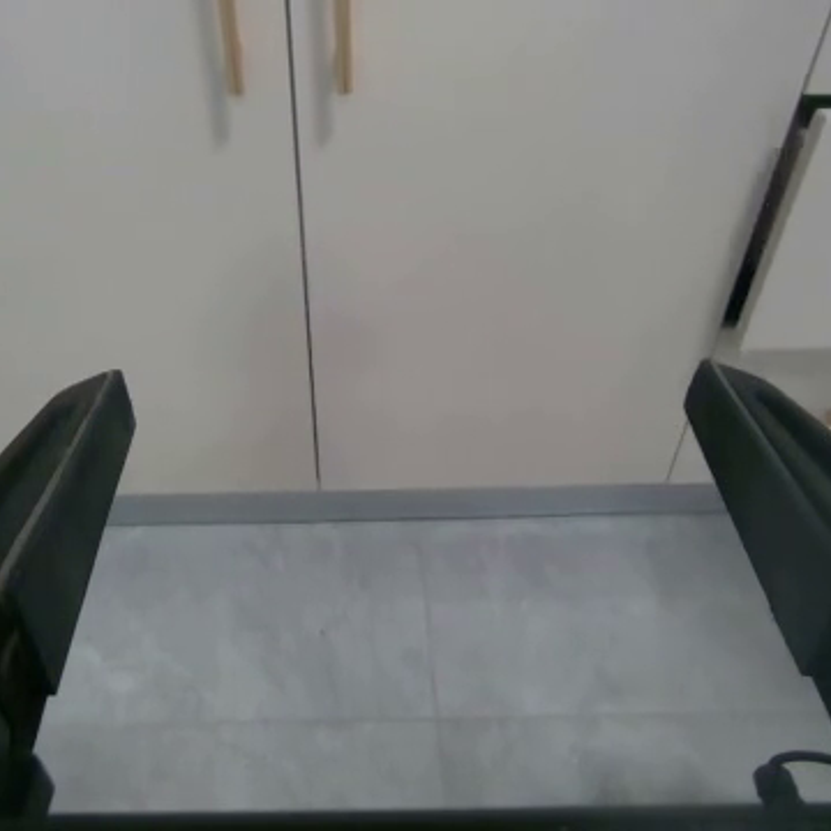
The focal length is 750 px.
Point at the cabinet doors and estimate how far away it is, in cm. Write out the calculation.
Pixel: (312, 231)
Endpoints: (305, 244), (744, 244)
Apparent span = 744 − 305 = 439 px
Physical span ≈ 39.5 cm
Distance from the camera = focal length × physical span ÷ apparent span = 750 × 39.5 ÷ 439 = 67.5 cm
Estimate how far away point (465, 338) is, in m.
0.725
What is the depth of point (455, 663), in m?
0.813
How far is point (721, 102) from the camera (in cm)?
58.3
